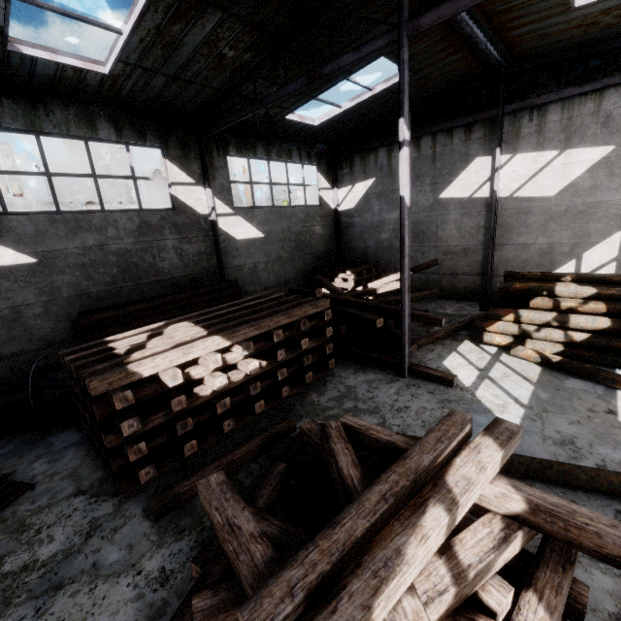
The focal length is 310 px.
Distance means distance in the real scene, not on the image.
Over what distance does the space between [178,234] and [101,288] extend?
310 cm

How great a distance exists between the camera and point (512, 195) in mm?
11898

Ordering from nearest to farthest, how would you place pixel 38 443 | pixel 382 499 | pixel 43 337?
pixel 382 499, pixel 38 443, pixel 43 337

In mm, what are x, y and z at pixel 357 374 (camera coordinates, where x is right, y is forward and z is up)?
(1252, 8258, -1690)

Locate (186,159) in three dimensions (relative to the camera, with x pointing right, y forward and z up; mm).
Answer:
(-4426, 11109, 5398)

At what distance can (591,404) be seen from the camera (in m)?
6.21

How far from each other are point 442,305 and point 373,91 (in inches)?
350

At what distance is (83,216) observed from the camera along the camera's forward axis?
359 inches

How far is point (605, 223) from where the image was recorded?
1039 cm

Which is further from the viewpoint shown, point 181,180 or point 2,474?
point 181,180

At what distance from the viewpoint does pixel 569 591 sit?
270 cm

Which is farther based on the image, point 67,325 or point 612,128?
point 612,128

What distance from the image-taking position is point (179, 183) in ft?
36.2

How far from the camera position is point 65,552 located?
13.6 ft

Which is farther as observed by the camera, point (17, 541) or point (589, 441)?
point (589, 441)

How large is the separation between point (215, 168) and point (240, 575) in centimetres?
1262

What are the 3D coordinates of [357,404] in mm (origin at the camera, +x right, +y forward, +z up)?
(1047, 6906, -2083)

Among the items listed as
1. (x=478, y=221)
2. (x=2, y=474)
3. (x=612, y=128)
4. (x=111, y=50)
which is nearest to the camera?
(x=2, y=474)

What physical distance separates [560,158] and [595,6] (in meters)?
4.15

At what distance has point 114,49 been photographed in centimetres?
726

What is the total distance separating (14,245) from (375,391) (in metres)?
9.97

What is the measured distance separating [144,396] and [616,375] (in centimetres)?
933

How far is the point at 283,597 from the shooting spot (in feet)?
5.71
